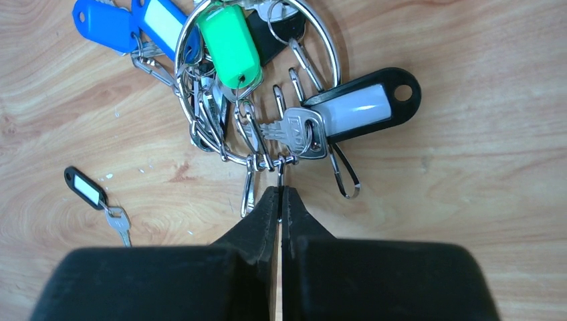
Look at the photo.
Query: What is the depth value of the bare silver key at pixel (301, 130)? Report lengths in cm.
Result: about 12.6 cm
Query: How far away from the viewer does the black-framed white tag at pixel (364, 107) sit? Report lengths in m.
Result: about 0.112 m
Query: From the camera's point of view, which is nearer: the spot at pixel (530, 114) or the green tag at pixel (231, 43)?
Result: the spot at pixel (530, 114)
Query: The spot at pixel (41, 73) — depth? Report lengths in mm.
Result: about 207 mm
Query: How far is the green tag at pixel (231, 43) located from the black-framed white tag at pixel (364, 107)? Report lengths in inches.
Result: about 2.5 in
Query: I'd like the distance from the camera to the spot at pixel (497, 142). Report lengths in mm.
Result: about 107 mm
